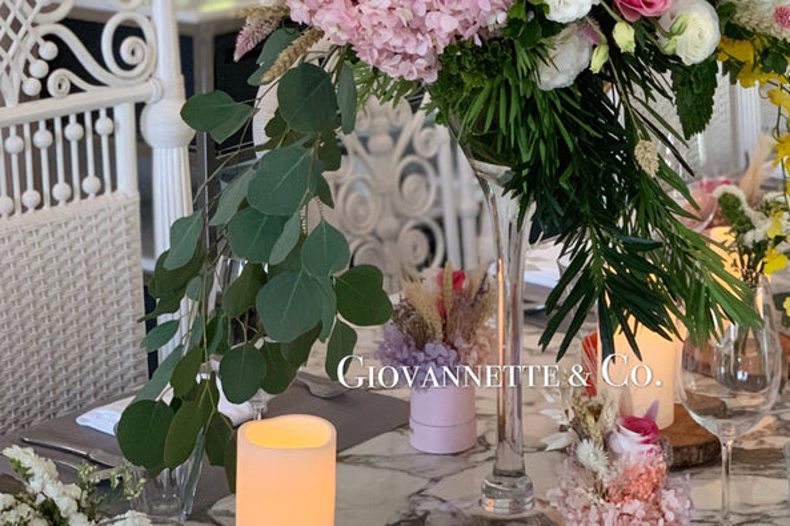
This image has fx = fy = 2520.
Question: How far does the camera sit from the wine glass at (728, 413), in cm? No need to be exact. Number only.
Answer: 222

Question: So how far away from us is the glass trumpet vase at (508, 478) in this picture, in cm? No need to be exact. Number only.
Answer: 228

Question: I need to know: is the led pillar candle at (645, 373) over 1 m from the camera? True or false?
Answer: true

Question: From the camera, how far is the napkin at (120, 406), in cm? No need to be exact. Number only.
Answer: 245

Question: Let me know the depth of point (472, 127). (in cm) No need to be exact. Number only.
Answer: 213

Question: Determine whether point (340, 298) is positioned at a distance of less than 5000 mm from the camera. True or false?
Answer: true

